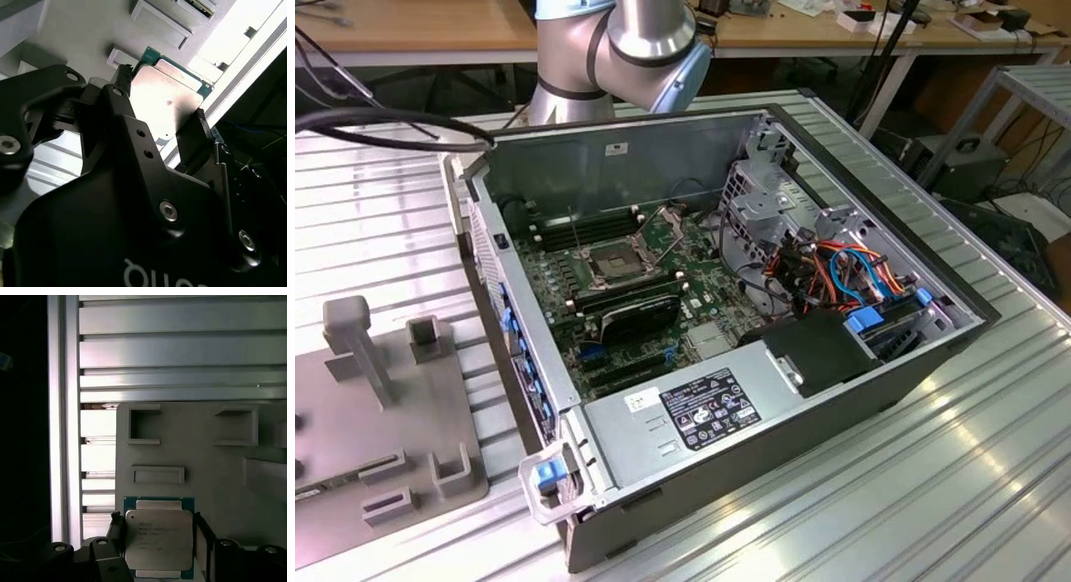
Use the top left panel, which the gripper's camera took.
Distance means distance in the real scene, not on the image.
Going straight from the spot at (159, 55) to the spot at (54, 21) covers 140 mm.
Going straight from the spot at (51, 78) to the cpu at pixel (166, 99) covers 69 mm.
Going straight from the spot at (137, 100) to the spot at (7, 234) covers 102 mm.
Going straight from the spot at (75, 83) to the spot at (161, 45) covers 149 mm.
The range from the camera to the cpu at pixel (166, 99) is 143 mm.
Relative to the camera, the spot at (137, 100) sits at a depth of 143 mm.
